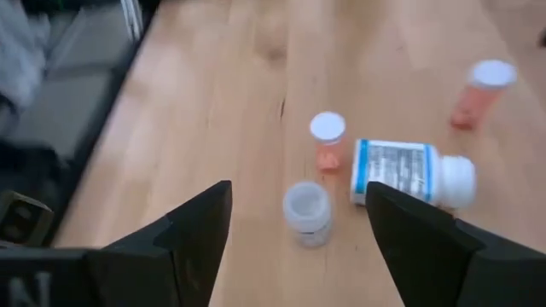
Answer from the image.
Q: How far is the white bottle at (406, 165) from where the fingertips are?
A: 13.0cm
Q: How far are the gripper fingertips from the pink bottle at (493, 75)?
A: 19.8cm
Q: Describe the move, relative to the hand, that would put the fingertips at the white cap at (327, 127).
A: 3.1cm right, 0.1cm up, 10.6cm forward
